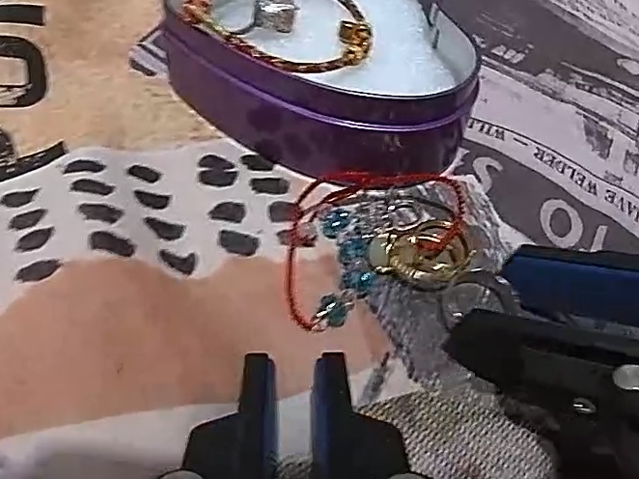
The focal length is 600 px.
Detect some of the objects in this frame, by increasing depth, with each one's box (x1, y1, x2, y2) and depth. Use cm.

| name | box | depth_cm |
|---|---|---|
| gold ring | [386, 220, 472, 290] | 16.1 |
| red string bracelet | [284, 171, 465, 332] | 17.5 |

